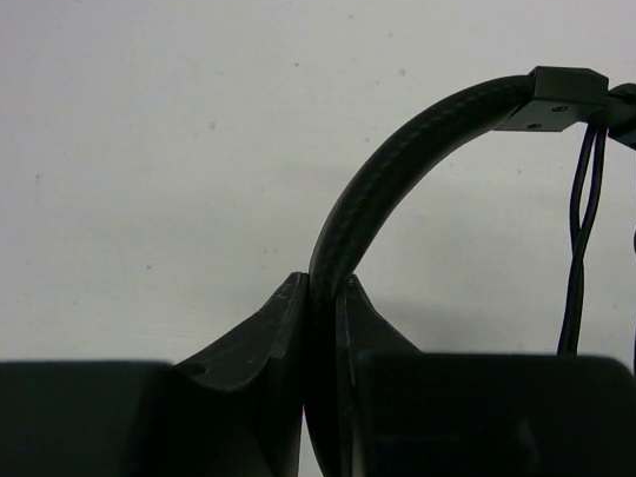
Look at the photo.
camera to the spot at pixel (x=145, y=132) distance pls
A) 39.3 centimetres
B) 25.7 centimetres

A)

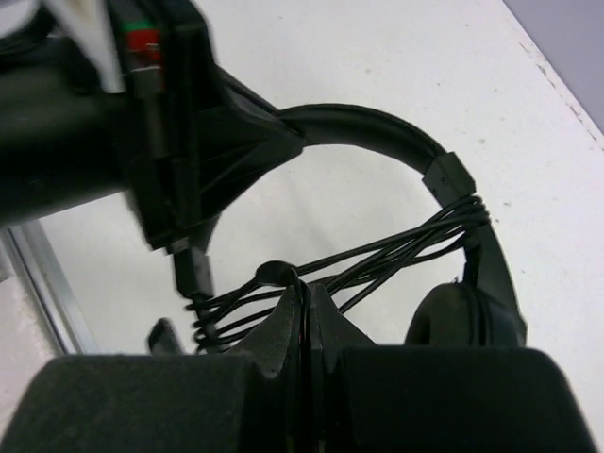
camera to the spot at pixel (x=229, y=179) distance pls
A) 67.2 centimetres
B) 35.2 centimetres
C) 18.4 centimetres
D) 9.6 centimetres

C)

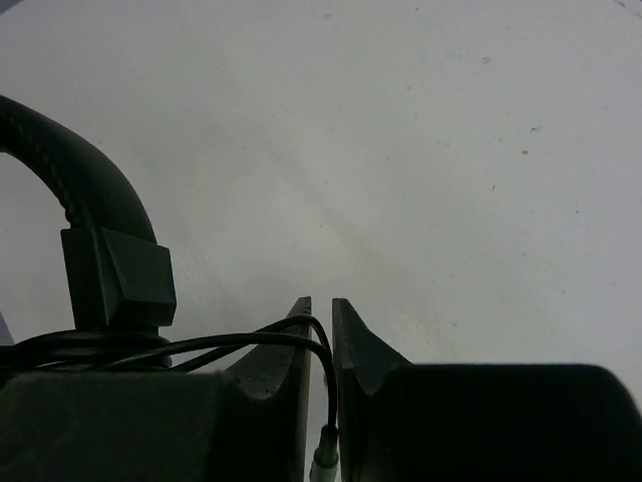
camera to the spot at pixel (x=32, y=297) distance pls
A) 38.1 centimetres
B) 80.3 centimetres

A)

